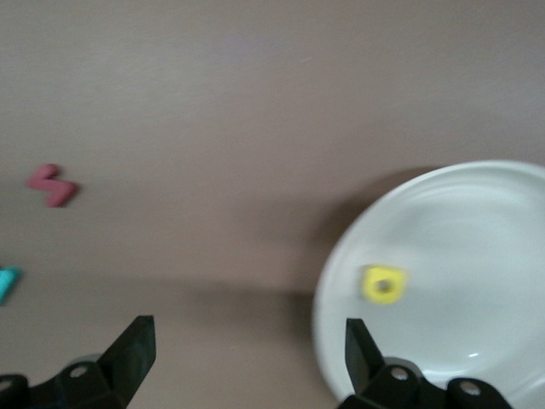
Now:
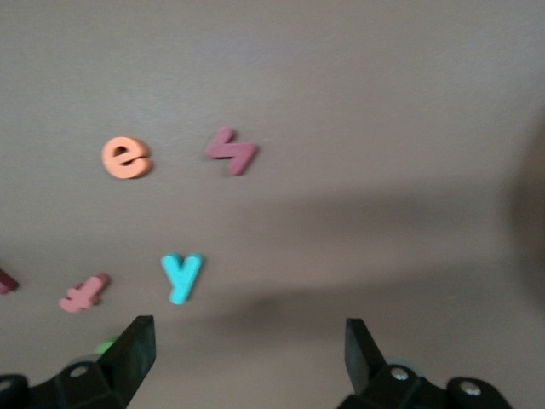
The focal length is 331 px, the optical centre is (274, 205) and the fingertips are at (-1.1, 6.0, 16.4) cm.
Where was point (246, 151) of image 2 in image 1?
[64, 188]
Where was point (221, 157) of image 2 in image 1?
[38, 190]
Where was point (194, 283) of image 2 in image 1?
[7, 292]
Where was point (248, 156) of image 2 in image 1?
[66, 192]
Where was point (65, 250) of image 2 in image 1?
out of view
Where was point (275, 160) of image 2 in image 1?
[92, 200]
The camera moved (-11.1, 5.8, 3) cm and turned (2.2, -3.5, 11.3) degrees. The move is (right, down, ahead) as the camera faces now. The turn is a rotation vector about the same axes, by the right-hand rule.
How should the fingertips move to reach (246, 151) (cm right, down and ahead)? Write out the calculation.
In image 1: (64, 188)
Lens distortion: small
Without the rotation = (64, 188) rotated by (-2.2, 3.5, -11.3) degrees = (93, 239)
Parallax in x = 93 - 246 = -153 px
Pixels from centre = 93 - 274 = -181 px
Depth = (focal length × move right - pixels from centre × move ahead) / parallax = (331 × (-11.1) - (-181) × 3) / (-153) = (-3674.1 - (-543)) / (-153) = -3131.1 / (-153) = 20.5 cm
Right of the camera = (x - centre x) × depth / focal length = (246 - 274) × 20.5 / 331 = -1.7 cm
Down from the camera = (y - centre y) × depth / focal length = (151 - 205) × 20.5 / 331 = -3.3 cm
Offset = (right, down, depth) - fingertips = (-1.7, -3.3, 20.5) - (-1.1, 6.0, 16.4) = (-0.6, -9.3, 4.1) cm
Between the fingers? no
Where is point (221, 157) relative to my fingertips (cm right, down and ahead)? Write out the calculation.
In image 1: (38, 190)
Lens distortion: small
Without the rotation = (38, 190) rotated by (-2.2, 3.5, -11.3) degrees = (70, 246)
Parallax in x = 70 - 221 = -151 px
Pixels from centre = 70 - 274 = -204 px
Depth = (focal length × move right - pixels from centre × move ahead) / parallax = (331 × (-11.1) - (-204) × 3) / (-151) = (-3674.1 - (-612)) / (-151) = -3062.1 / (-151) = 20.3 cm
Right of the camera = (x - centre x) × depth / focal length = (221 - 274) × 20.3 / 331 = -3.3 cm
Down from the camera = (y - centre y) × depth / focal length = (157 - 205) × 20.3 / 331 = -2.9 cm
Offset = (right, down, depth) - fingertips = (-3.3, -2.9, 20.3) - (-1.1, 6.0, 16.4) = (-2.2, -8.9, 3.9) cm
Between the fingers? no
